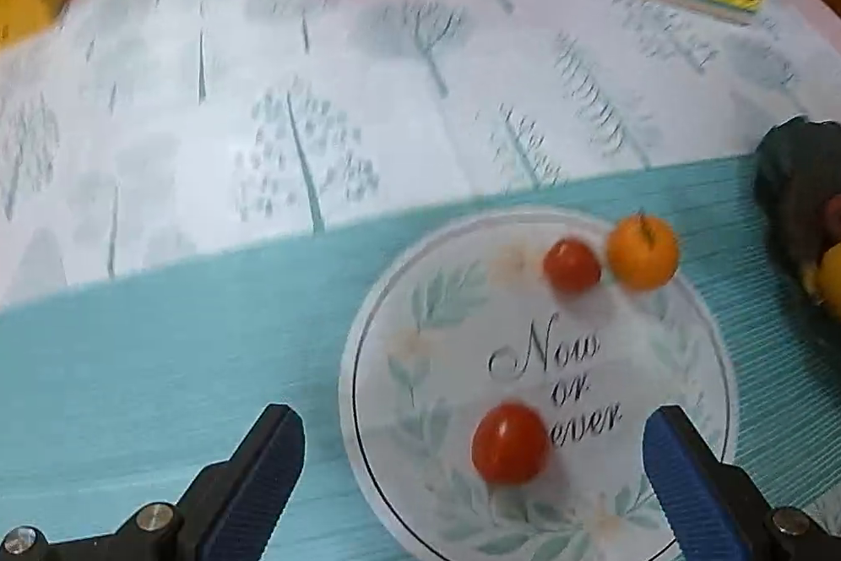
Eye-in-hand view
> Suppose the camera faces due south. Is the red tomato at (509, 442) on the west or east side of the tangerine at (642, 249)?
east
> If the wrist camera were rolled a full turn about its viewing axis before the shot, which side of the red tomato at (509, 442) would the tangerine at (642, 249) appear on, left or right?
right
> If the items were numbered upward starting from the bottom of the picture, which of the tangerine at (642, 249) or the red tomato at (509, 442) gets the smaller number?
the red tomato
